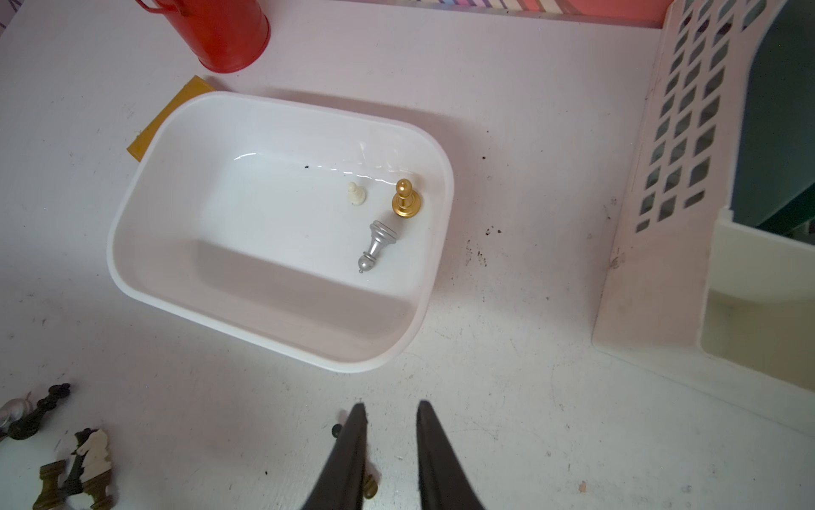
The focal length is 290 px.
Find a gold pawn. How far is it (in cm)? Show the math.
Pixel: (406, 198)
Edge pixels: (403, 217), (411, 183)
Size in the image = sqrt((411 - 403)**2 + (217 - 183)**2) = 35 px
True size ~ 2.9 cm
Distance from the camera = focal length * true size / size in the image = 290 * 2.9 / 35 = 24.0 cm
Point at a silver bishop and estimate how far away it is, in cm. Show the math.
Pixel: (375, 247)
Edge pixels: (358, 260), (388, 227)
Size in the image = sqrt((388 - 358)**2 + (260 - 227)**2) = 45 px
True size ~ 3.7 cm
Distance from the camera = focal length * true size / size in the image = 290 * 3.7 / 45 = 23.8 cm
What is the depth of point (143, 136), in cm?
30.6
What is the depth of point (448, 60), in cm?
30.1
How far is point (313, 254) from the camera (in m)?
0.262
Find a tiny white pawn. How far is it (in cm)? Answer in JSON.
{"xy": [357, 194], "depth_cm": 26.3}
